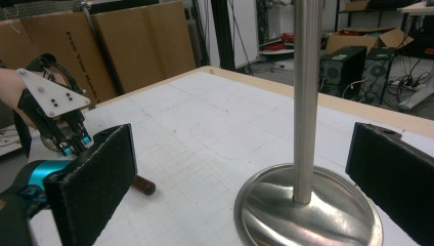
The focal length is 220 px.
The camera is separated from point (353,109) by 427 mm.
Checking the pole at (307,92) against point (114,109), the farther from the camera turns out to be point (114,109).
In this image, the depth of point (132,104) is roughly 610 mm.
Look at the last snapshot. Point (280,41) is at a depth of 3225 mm.
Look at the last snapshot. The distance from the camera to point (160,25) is 1959 mm.
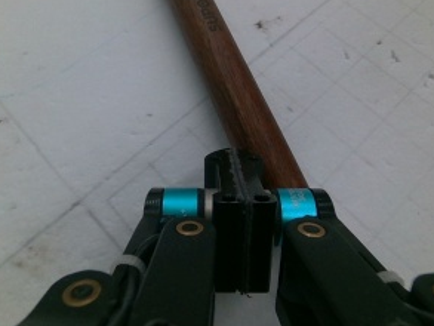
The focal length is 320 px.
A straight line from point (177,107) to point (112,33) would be 48 mm long.
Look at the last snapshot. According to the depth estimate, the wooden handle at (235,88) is 96 mm from the camera.
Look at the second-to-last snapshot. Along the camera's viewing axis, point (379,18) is 2798 mm out.
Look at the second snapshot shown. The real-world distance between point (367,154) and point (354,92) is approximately 27 mm.
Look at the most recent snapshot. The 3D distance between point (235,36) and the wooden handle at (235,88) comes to 57 mm.
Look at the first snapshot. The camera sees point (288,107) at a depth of 449 mm.
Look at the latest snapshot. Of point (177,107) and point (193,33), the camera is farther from point (177,107).
